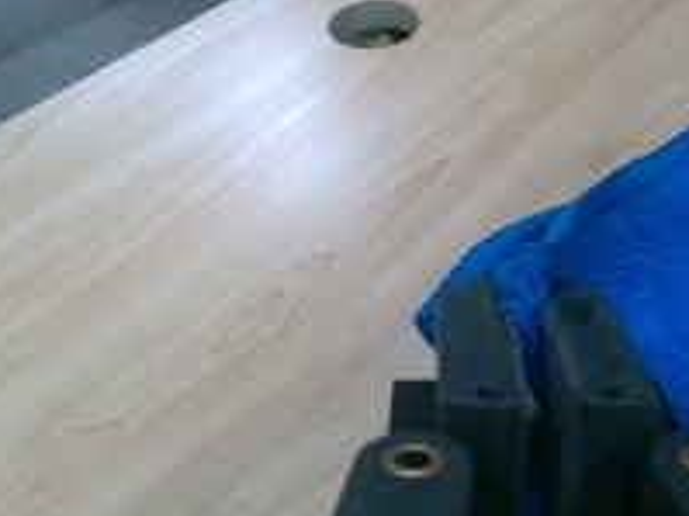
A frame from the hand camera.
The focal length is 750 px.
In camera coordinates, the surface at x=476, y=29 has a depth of 16 in.
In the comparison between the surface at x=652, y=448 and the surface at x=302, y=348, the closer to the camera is the surface at x=652, y=448.
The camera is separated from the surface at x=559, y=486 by 3 in.
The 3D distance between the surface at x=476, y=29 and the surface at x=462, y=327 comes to 13 in.
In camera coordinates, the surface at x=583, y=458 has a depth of 3 in.
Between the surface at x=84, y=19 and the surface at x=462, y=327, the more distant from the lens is the surface at x=84, y=19.
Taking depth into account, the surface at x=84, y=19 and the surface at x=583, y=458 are 68 in apart.
